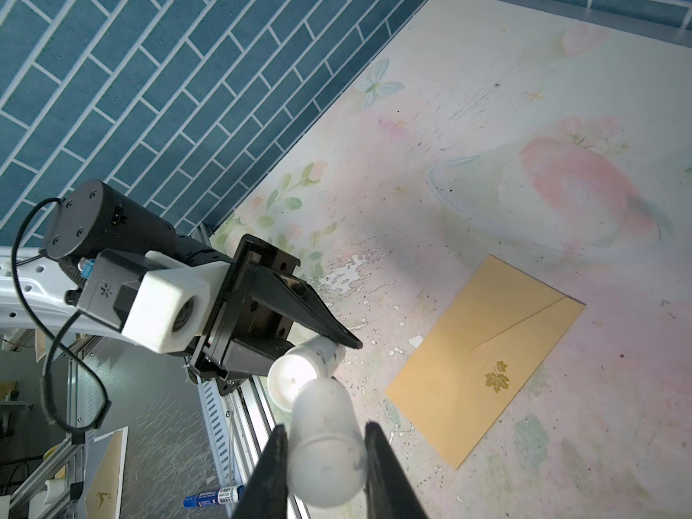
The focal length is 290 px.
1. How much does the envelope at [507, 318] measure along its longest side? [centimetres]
about 22.2 cm
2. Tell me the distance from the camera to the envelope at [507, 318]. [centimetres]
about 35.2 cm
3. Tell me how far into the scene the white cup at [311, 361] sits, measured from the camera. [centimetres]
about 13.8 cm
